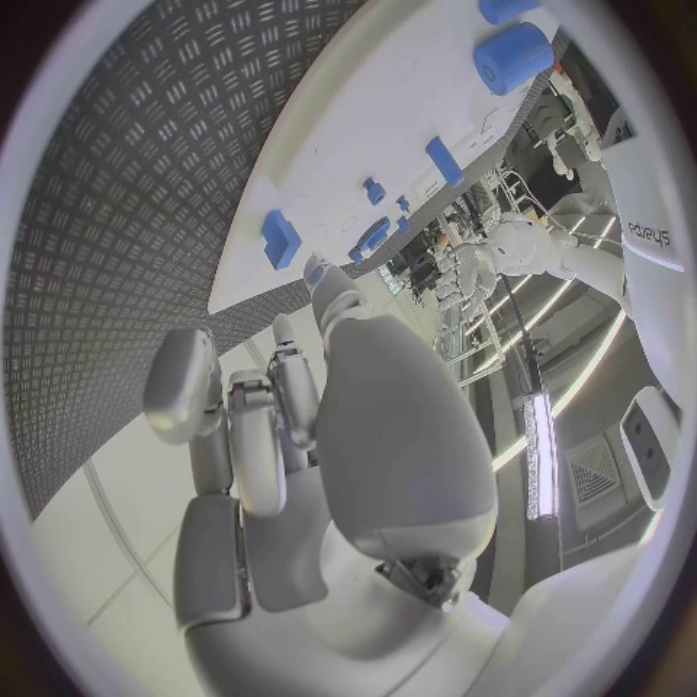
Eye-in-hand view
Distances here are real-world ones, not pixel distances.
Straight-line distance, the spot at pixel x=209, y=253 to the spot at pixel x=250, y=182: 5 cm.
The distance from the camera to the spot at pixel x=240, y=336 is 28 cm.
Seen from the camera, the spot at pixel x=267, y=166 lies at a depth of 8 cm.
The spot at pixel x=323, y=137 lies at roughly 7 cm from the camera.
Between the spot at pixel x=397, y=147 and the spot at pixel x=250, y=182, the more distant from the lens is the spot at pixel x=397, y=147.
